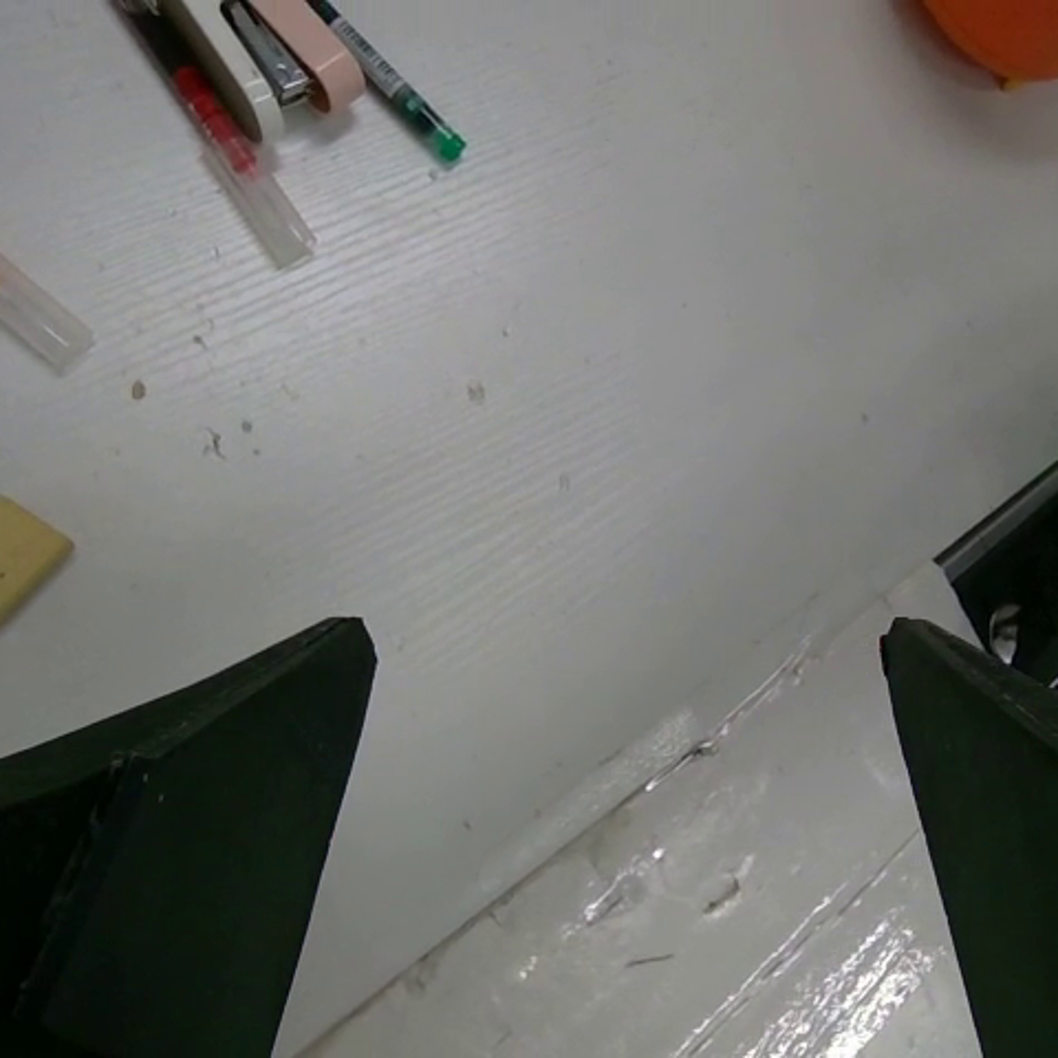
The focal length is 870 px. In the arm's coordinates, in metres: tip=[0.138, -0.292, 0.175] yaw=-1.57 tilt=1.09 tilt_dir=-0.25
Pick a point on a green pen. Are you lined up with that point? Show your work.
Green pen: at (393, 87)
Spot straight below the gripper: (439, 654)
Error right in the image: about -0.025 m
Error up in the image: about 0.201 m
Image right, in the arm's axes = (cos(yaw), sin(yaw)) = (cos(-1.57), sin(-1.57)) = (0.001, -1.000)
Image up, in the arm's axes = (-sin(yaw), cos(yaw)) = (1.000, 0.001)
Move = error right * image right + error up * image up = -0.025 * (0.001, -1.000) + 0.201 * (1.000, 0.001) = (0.201, 0.025) m
Target = tip + move = (0.138, -0.292) + (0.201, 0.025) = (0.339, -0.267) m
Length of the move = sqrt(0.201^2 + 0.025^2) = 0.203 m
Lined up (within 0.02 m)? 0.203 >= 0.02, so no
